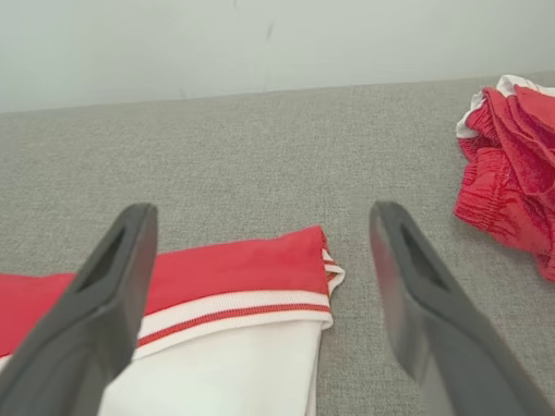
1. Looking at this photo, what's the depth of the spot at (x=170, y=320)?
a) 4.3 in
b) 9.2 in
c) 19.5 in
b
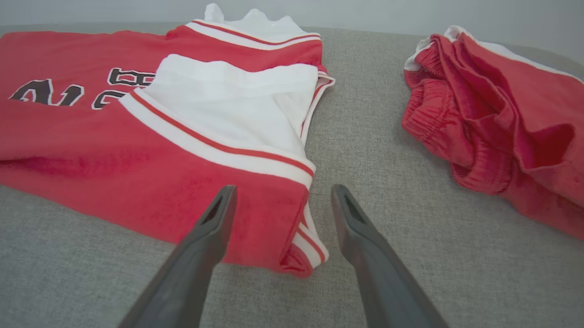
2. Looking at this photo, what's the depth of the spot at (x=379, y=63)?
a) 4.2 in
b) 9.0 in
b
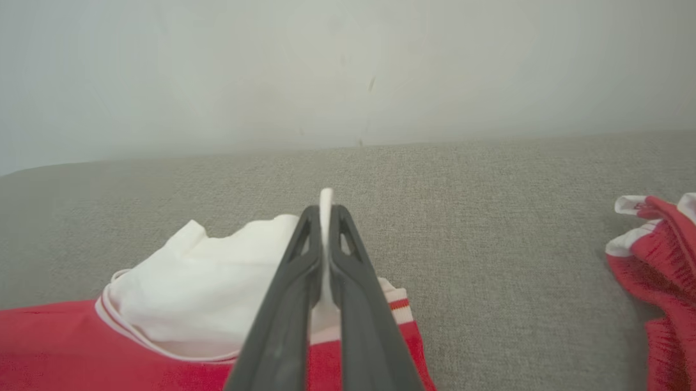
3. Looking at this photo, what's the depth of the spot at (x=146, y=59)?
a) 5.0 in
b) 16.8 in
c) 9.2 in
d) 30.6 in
b
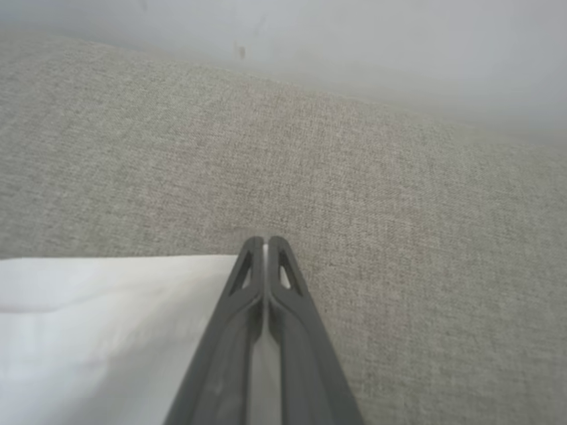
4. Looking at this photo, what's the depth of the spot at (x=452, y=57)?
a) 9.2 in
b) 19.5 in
a
